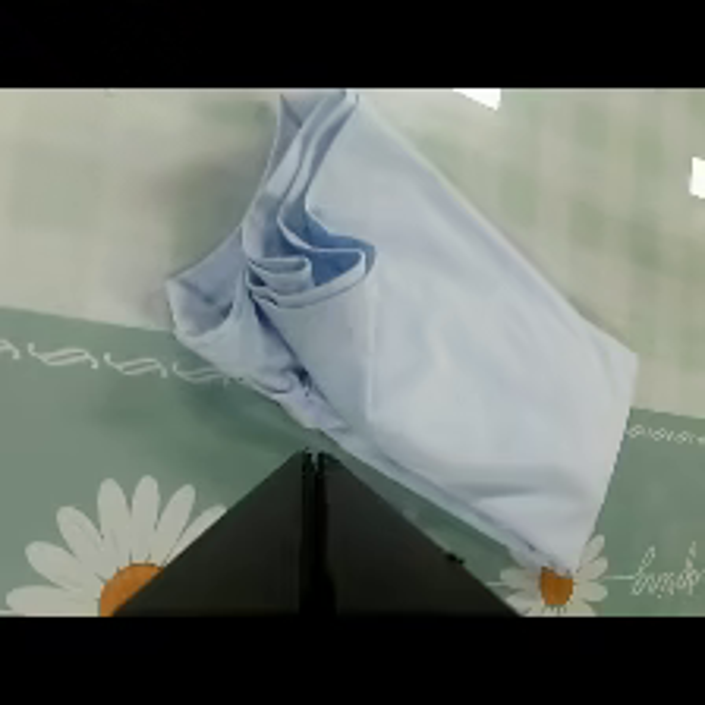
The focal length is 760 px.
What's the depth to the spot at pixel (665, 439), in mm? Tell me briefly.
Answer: Somewhere near 613 mm.
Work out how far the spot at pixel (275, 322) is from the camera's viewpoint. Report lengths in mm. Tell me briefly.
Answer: Approximately 398 mm.
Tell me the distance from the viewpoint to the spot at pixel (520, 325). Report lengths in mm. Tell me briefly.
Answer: Approximately 499 mm.
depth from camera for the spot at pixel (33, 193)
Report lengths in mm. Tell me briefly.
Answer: Close to 343 mm.
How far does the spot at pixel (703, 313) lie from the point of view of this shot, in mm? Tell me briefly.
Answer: Somewhere near 657 mm.
